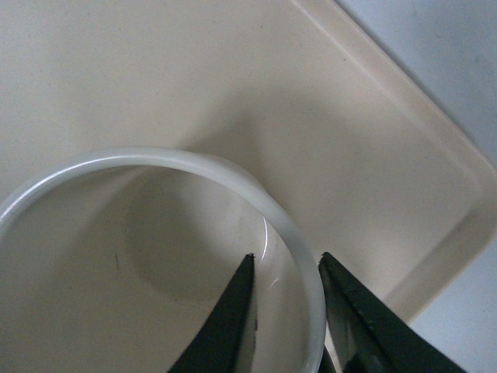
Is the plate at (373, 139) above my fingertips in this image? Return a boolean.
True.
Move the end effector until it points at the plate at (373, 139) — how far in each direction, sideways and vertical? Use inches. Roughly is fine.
It needs 2 inches to the right and 0 inches up.
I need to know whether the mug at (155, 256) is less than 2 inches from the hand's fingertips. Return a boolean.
False
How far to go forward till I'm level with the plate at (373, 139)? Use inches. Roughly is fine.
Close to 3 inches.
